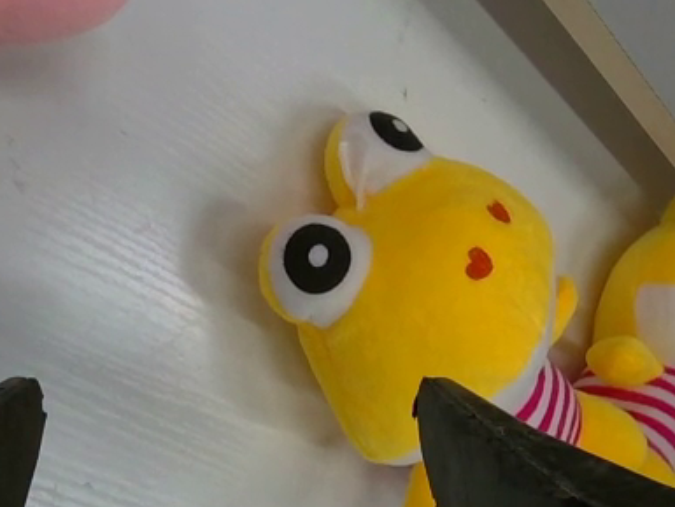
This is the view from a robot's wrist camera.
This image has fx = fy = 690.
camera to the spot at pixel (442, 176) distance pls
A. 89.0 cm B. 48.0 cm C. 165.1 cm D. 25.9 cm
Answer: D
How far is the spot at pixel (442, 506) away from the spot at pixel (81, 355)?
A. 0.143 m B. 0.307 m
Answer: A
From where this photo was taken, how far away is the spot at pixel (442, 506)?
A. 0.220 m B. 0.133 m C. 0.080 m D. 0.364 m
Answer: B
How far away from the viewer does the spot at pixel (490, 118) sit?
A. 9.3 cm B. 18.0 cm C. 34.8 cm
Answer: C
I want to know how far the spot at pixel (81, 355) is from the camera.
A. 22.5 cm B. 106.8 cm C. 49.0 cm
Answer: A
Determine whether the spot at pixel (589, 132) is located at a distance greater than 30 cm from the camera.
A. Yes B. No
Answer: A
